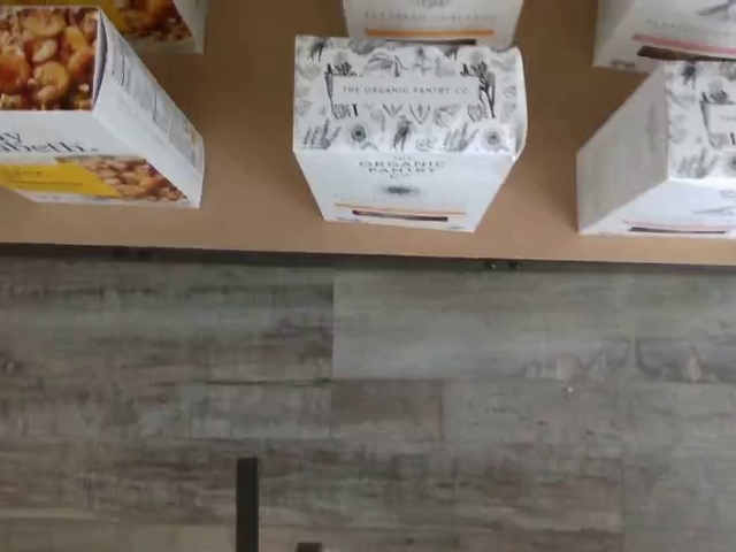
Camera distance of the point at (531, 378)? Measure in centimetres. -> 60.2 centimetres
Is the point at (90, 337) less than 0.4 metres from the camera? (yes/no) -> no
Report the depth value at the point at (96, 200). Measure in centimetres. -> 53.3 centimetres
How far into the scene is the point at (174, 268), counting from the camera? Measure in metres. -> 0.623 metres
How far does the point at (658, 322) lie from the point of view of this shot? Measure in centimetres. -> 60.5 centimetres
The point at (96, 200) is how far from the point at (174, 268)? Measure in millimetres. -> 108 millimetres
